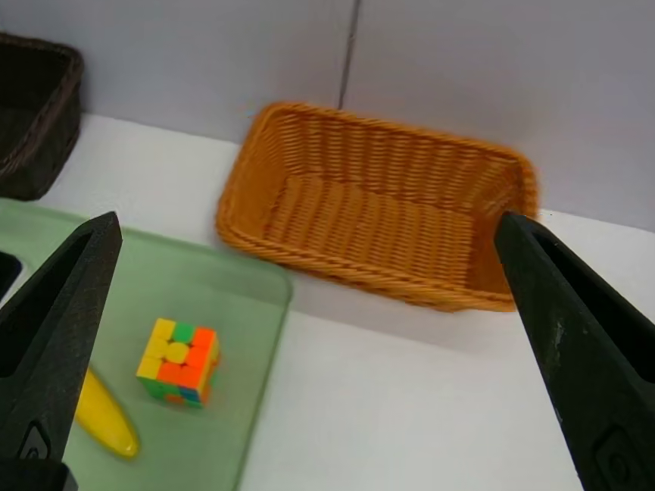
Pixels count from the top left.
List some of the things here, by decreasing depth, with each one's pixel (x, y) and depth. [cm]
orange wicker basket: [411, 215]; 57.0 cm
colorful puzzle cube: [179, 361]; 42.6 cm
yellow banana: [97, 411]; 42.4 cm

